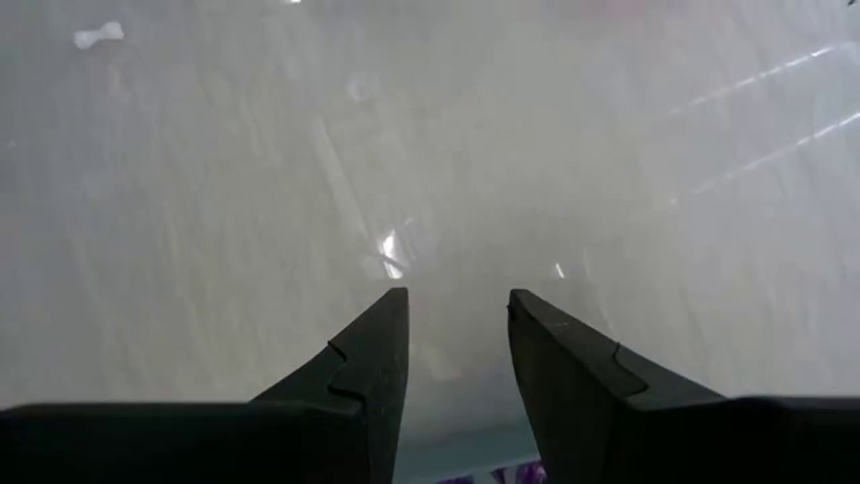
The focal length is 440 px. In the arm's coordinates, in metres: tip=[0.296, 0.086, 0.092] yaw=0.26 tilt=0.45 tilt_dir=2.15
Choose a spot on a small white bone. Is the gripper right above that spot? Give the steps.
Small white bone: at (109, 32)
Where the gripper would land: (482, 293)
Offset right in the picture ≈ -0.195 m
Offset up in the picture ≈ 0.135 m
Picture right, in the arm's axes = (cos(yaw), sin(yaw)) = (cos(0.26), sin(0.26)) = (0.966, 0.257)
Picture up, in the arm's axes = (-sin(yaw), cos(yaw)) = (-0.257, 0.966)
Move = offset right × picture right + offset up × picture up = -0.195 × (0.966, 0.257) + 0.135 × (-0.257, 0.966) = (-0.223, 0.080) m
Target = tip + move = (0.296, 0.086) + (-0.223, 0.080) = (0.073, 0.166) m
Length of the move = √((-0.223)² + 0.080²) = 0.237 m
Lined up (within 0.02 m)? 0.237 ≥ 0.02, so no
